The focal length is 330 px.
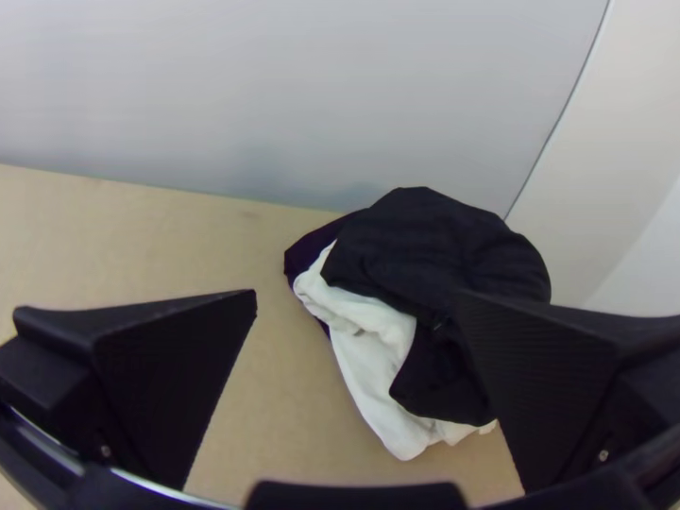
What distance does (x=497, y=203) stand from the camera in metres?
0.704

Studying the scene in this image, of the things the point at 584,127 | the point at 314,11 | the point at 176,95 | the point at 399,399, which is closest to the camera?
the point at 399,399

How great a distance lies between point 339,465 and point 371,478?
0.035 m

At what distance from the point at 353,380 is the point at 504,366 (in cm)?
25.9

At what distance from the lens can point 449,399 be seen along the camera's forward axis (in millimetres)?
233

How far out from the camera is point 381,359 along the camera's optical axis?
12.43 inches

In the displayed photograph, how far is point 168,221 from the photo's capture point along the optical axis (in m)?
0.440

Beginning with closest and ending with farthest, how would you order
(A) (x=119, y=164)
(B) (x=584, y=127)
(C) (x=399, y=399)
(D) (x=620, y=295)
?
1. (C) (x=399, y=399)
2. (A) (x=119, y=164)
3. (B) (x=584, y=127)
4. (D) (x=620, y=295)

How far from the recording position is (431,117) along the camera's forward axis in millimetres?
527

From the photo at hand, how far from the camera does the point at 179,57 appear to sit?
382 millimetres

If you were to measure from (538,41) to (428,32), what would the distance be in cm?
24.1

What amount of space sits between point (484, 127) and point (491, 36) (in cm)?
18.7

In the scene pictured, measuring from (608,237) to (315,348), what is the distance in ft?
3.992

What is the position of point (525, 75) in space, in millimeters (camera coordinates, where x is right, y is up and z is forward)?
(357, 339, 478)

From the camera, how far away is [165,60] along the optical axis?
1.249 feet

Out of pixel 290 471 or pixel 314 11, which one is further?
pixel 314 11

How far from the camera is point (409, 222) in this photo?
12.46 inches

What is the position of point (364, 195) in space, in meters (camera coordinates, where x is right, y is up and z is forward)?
(0.047, 0.116, 0.629)

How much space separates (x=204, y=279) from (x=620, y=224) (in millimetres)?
1351

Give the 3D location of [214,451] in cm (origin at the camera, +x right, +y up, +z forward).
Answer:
(-11.9, -18.9, 24.9)

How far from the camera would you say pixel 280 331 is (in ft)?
1.212

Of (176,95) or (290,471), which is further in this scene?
(176,95)
